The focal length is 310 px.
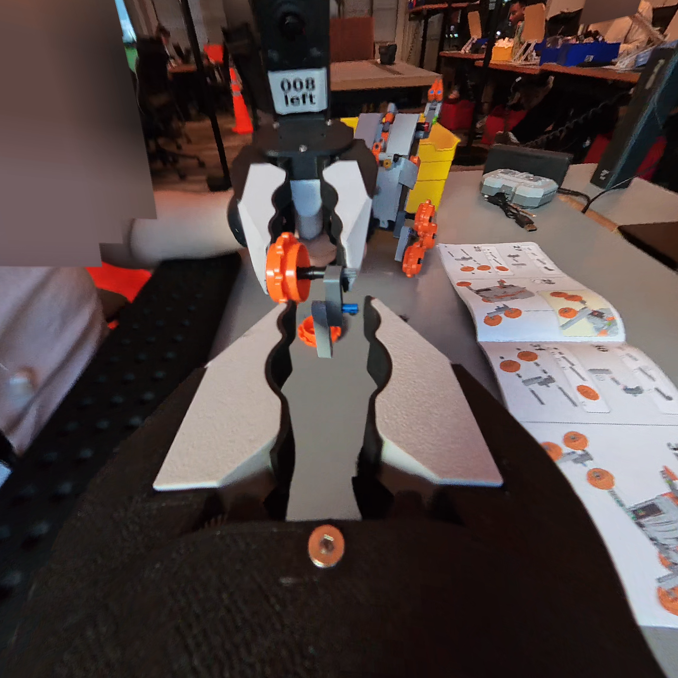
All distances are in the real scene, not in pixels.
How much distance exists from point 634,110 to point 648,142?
56mm

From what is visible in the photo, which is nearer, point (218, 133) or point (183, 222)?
point (183, 222)

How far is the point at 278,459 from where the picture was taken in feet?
0.238

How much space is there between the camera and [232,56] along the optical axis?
5.263ft

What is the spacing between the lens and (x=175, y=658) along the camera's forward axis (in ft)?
0.133

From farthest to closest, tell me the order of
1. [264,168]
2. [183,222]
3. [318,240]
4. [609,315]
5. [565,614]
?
[183,222]
[609,315]
[318,240]
[264,168]
[565,614]

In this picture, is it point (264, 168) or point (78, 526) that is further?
point (264, 168)

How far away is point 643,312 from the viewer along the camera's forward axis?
31.0cm

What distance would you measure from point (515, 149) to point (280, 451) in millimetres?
649

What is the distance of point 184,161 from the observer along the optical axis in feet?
10.887

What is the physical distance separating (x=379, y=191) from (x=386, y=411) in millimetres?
308

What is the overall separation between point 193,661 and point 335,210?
0.591 ft

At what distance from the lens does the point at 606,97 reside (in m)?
1.781

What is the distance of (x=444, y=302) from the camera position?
1.091ft

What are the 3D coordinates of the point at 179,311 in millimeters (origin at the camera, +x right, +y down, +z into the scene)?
(-159, -28, 304)

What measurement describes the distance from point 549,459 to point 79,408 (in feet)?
0.942

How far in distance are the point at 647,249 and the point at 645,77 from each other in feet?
0.882

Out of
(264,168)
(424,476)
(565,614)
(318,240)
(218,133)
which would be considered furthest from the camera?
(218,133)

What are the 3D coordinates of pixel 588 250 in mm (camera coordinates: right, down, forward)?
(310, -112, 395)

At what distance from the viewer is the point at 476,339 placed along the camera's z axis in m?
0.292

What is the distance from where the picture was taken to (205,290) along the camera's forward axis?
329mm

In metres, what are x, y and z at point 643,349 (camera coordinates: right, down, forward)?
(0.259, 0.008, 0.274)
